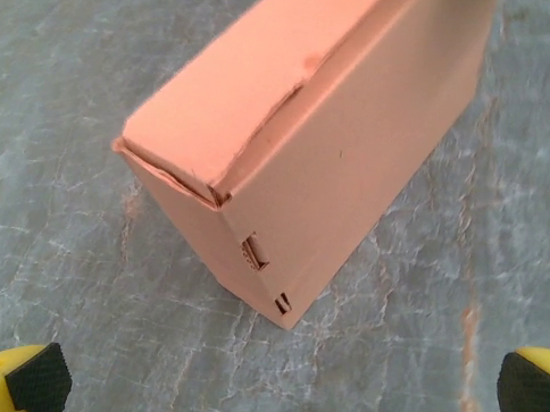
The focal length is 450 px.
1. Depth to the point at <126, 41>, please. Give it in cm.
Roughly 31.3cm from the viewpoint.
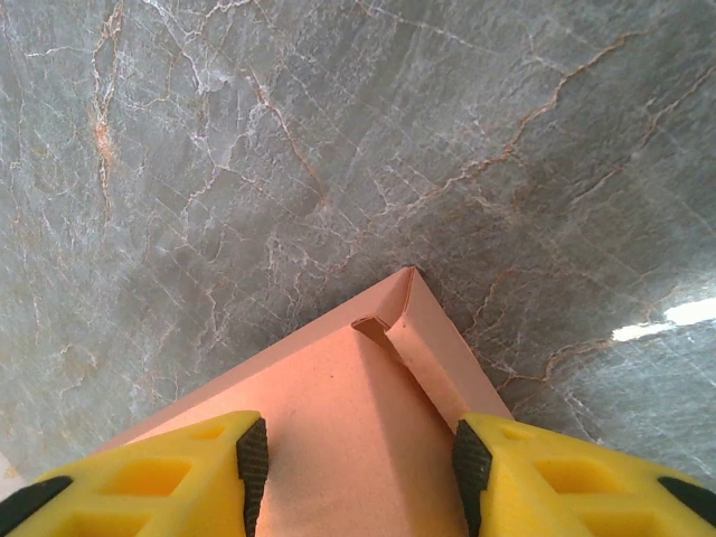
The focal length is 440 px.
2. Depth to the point at <436, 501>, please. Give it in cm.
Roughly 8.2cm from the viewpoint.
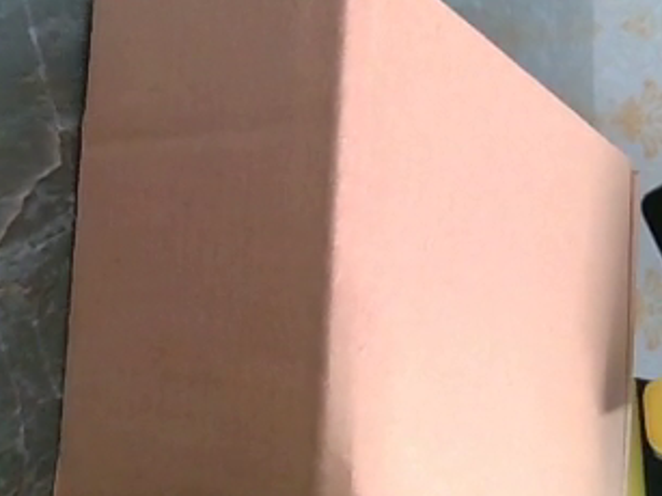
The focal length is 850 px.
3. Depth to the point at <609, 469>, please. Give it in cm.
Roughly 20.1cm from the viewpoint.
